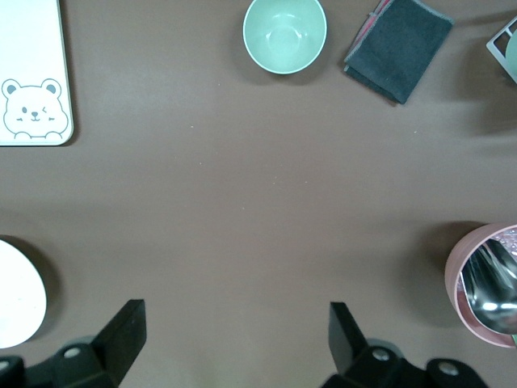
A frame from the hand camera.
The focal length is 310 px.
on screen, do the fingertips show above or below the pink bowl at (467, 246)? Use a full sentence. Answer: In the image, the fingertips are below the pink bowl at (467, 246).
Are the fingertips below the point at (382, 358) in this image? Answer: No.
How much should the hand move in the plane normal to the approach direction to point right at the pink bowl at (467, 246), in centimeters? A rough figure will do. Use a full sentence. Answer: Move the gripper 33 centimeters to the right and 5 centimeters down.
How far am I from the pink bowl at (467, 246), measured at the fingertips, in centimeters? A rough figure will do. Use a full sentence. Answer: From the end effector fingertips to the pink bowl at (467, 246) it is 44 centimeters.
